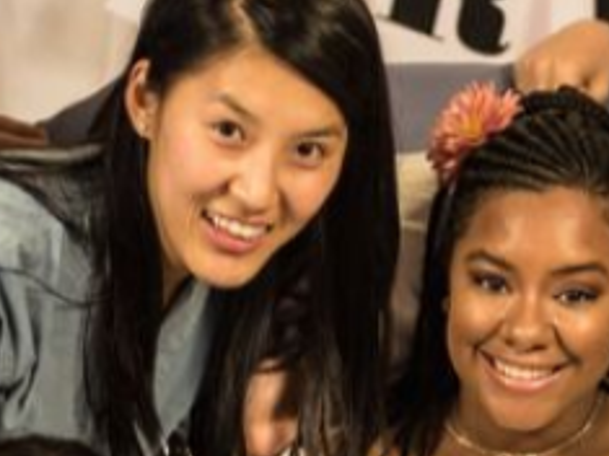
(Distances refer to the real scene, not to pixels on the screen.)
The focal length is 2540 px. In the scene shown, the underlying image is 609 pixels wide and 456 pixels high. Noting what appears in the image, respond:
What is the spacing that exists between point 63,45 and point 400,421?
126 centimetres

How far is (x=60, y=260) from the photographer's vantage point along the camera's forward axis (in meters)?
2.72

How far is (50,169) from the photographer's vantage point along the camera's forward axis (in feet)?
9.11

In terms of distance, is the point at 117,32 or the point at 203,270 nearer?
the point at 203,270

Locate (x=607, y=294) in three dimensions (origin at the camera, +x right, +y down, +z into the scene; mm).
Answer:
(332, 72, 2769)

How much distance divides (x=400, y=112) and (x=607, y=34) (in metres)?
0.30

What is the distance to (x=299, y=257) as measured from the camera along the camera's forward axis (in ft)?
9.30

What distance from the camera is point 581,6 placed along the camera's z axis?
157 inches

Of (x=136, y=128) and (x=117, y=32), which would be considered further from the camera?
(x=117, y=32)

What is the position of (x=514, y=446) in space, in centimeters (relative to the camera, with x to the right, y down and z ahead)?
(24, 25, 287)

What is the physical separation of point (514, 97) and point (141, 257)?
47 centimetres

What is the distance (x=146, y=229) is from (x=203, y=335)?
0.55 feet

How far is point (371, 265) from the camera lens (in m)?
2.83

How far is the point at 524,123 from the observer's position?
113 inches

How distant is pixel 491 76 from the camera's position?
340 cm

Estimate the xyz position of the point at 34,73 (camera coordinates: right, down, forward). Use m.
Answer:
(-0.42, -0.24, 4.00)

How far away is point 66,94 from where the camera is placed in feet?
13.1

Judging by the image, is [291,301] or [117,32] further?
[117,32]

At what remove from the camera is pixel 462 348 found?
2799mm

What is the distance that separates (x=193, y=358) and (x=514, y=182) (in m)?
0.41

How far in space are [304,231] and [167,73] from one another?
0.79 feet
